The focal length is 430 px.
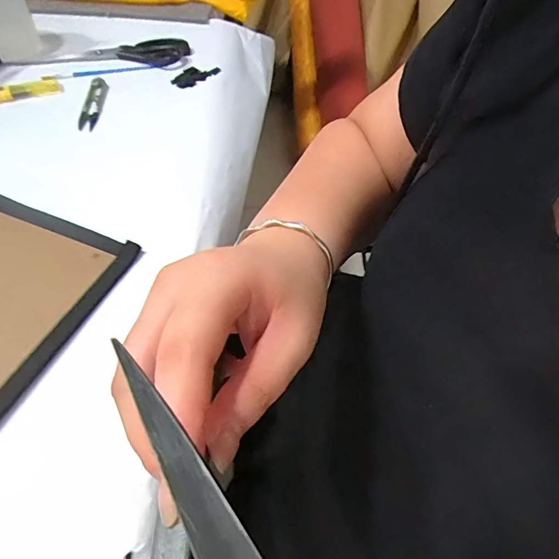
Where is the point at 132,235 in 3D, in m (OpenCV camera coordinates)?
(-0.318, -0.095, 0.939)

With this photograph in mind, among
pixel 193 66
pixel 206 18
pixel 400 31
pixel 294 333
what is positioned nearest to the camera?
pixel 294 333

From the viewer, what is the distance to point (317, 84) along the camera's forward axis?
1.51 meters

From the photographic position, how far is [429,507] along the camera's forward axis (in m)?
0.26

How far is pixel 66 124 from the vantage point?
0.63 meters

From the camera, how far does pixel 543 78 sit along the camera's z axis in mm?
203

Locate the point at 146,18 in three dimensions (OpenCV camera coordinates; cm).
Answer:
(-21.6, -42.2, 70.2)

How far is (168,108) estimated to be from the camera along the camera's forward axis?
0.71 m

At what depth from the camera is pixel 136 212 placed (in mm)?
904

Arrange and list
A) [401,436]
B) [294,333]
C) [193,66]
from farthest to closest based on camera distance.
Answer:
[193,66] → [401,436] → [294,333]

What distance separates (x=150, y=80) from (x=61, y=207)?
1.011 ft

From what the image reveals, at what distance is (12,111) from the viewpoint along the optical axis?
0.57 metres

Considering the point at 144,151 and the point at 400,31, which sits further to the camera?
the point at 400,31

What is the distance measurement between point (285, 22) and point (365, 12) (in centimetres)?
39.2

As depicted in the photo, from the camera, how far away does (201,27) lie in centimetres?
70.3

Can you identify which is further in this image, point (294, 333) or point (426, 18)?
point (426, 18)

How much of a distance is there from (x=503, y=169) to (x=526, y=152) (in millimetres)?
13

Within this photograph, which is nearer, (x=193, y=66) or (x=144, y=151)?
(x=193, y=66)

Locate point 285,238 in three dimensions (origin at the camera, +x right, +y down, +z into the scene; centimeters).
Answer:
(0.4, -2.4, 24.6)

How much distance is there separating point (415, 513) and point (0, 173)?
72.4cm

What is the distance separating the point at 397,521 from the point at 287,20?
74.69 inches

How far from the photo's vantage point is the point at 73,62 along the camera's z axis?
61.0 centimetres

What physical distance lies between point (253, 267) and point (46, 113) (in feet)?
1.83
